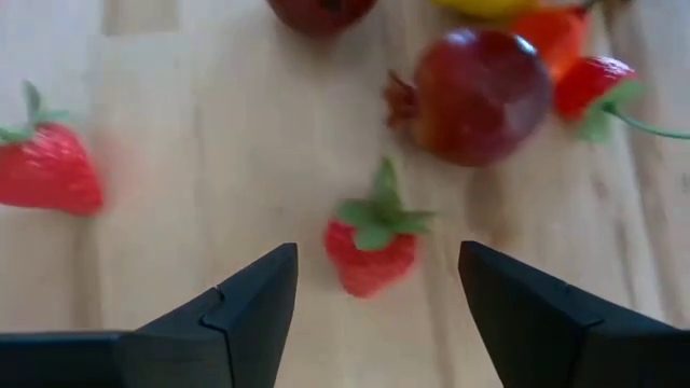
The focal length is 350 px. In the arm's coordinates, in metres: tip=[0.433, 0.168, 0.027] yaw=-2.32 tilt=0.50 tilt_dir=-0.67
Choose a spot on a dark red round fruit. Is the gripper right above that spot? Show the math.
Dark red round fruit: pixel (317, 17)
Where the gripper would land: (385, 253)
Gap right in the picture: about -0.022 m
Gap up in the picture: about 0.079 m
Picture right, in the arm's axes = (cos(yaw), sin(yaw)) = (cos(-2.32), sin(-2.32)) = (-0.681, -0.732)
Picture up, in the arm's axes = (-sin(yaw), cos(yaw)) = (0.732, -0.681)
Move = gap right * picture right + gap up * picture up = -0.022 * (-0.681, -0.732) + 0.079 * (0.732, -0.681) = (0.073, -0.038) m
Goal = tip + move = (0.433, 0.168) + (0.073, -0.038) = (0.506, 0.130) m
Length of the move = sqrt(0.073^2 + (-0.038)^2) = 0.082 m
Lined up (within 0.02 m)? 0.082 >= 0.02, so no
